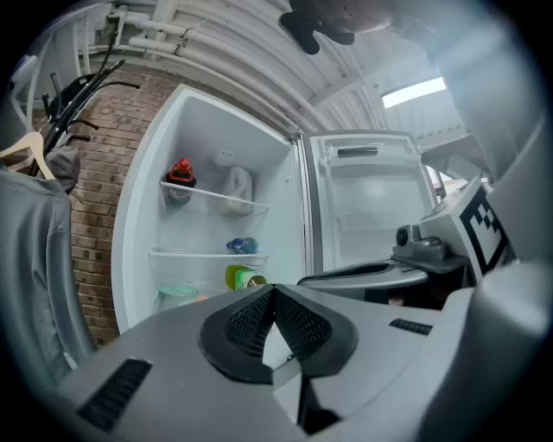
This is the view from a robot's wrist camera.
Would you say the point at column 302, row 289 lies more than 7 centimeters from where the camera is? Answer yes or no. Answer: Yes
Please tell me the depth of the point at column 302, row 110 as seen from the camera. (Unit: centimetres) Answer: 135.8
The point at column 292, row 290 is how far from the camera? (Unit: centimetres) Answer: 9.8
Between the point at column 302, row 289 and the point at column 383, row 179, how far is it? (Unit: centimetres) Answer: 41.3
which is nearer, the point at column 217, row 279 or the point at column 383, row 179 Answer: point at column 383, row 179
